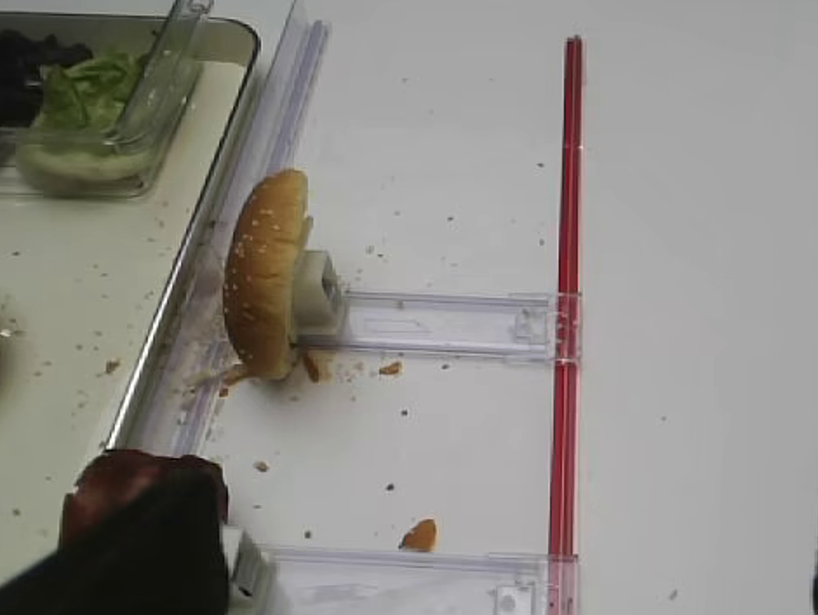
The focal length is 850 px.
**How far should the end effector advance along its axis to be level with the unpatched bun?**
21.9 centimetres

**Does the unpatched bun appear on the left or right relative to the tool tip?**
Left

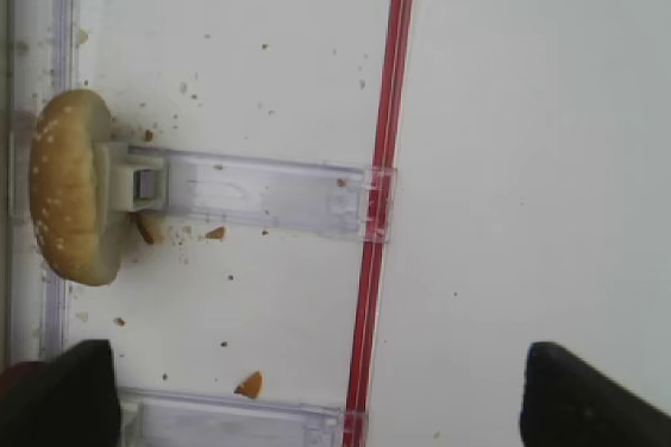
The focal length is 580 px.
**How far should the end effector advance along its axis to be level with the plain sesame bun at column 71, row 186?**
11.1 centimetres

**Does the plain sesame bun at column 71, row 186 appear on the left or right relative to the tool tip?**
Left

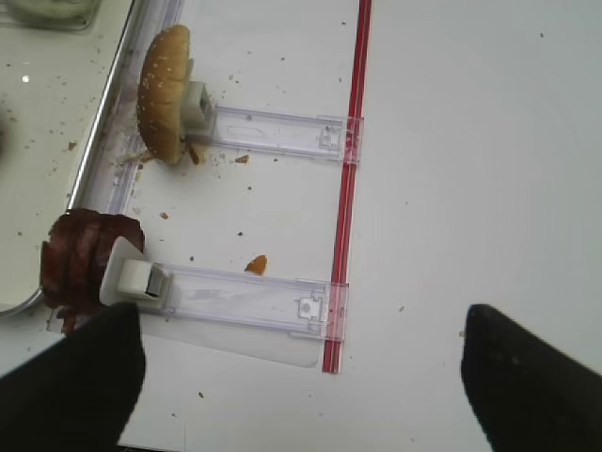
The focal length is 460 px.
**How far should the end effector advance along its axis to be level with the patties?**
13.2 centimetres

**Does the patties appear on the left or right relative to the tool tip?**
Left

